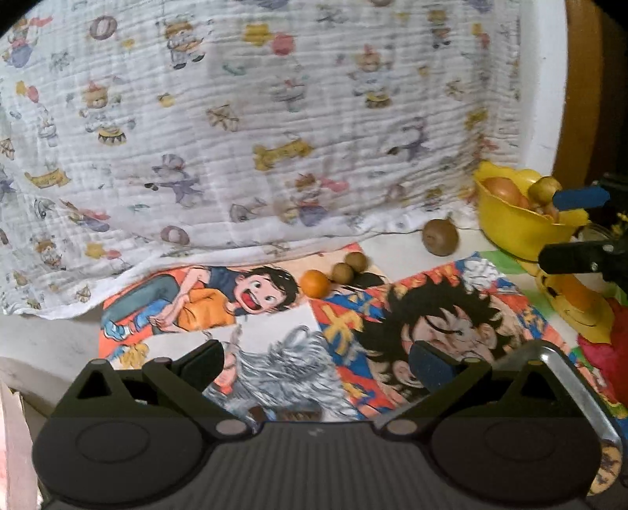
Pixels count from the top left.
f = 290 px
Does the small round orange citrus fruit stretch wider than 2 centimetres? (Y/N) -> Y
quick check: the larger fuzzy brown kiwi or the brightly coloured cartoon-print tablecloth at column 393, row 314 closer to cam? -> The closer one is the brightly coloured cartoon-print tablecloth.
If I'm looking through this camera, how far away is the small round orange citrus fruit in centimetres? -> Looks like 33.7 centimetres.
